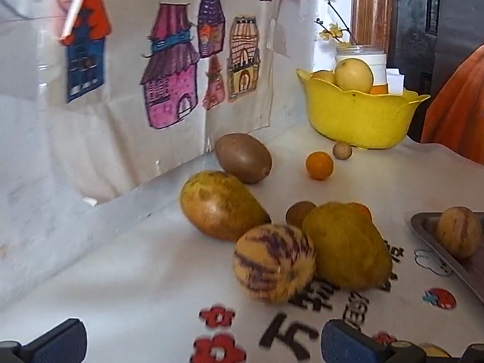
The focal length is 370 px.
Operator: Width across the striped yellow-and-purple melon at pixel (273,257), please. Give it in metres. Leave out the unit.
Robot: 0.051
Operator: How far is it from the small brown fruit at pixel (458,232) over to the striped yellow-and-purple melon at pixel (273,257) (metres)? Leave out the unit.
Robot: 0.198
Operator: Which is the closer of the two, the yellow bowl at pixel (356,118) or the striped yellow-and-purple melon at pixel (273,257)?
Robot: striped yellow-and-purple melon
Operator: Tell me how far into the scene the small brown fruit at pixel (458,232) sits, measured from the camera. Give it in metres. Leave out the unit.
Robot: 0.275
